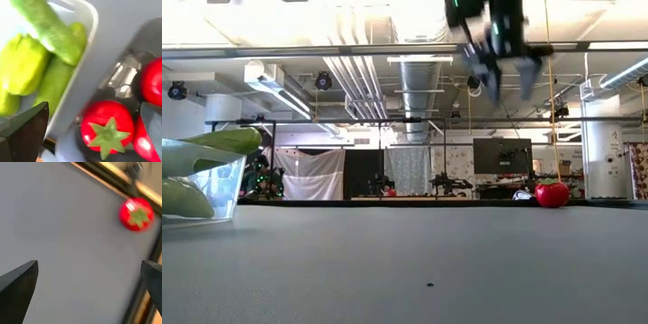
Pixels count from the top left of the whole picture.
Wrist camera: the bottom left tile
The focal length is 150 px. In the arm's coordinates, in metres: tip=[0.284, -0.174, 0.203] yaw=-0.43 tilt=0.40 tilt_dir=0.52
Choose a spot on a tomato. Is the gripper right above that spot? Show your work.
Tomato: pixel (136, 214)
Spot straight below the gripper: (60, 249)
Error right in the picture ≈ 0.154 m
Error up in the picture ≈ 0.073 m
Picture right, in the arm's axes = (cos(yaw), sin(yaw)) = (cos(-0.43), sin(-0.43)) = (0.909, -0.417)
Picture up, in the arm's axes = (-sin(yaw), cos(yaw)) = (0.417, 0.909)
Move = error right × picture right + error up × picture up = 0.154 × (0.909, -0.417) + 0.073 × (0.417, 0.909) = (0.170, 0.002) m
Target = tip + move = (0.284, -0.174) + (0.170, 0.002) = (0.454, -0.172) m
Distance to move = √(0.170² + 0.002²) = 0.170 m
Lined up (within 0.02 m)? 0.170 ≥ 0.02, so no
